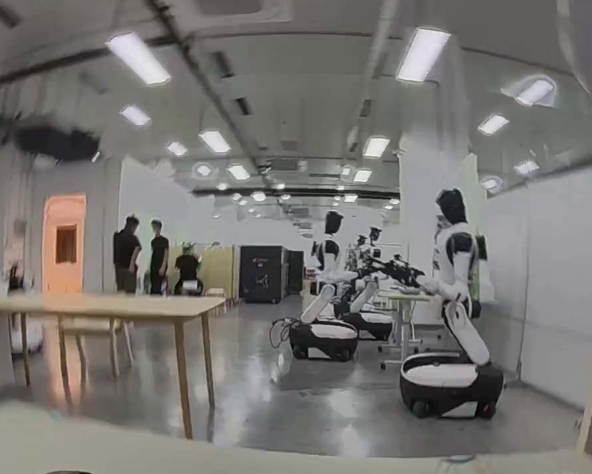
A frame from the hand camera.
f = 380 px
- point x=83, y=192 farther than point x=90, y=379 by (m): 4.0
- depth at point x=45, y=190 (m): 6.8
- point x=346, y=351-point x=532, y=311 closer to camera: point x=532, y=311
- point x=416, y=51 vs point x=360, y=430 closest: point x=360, y=430
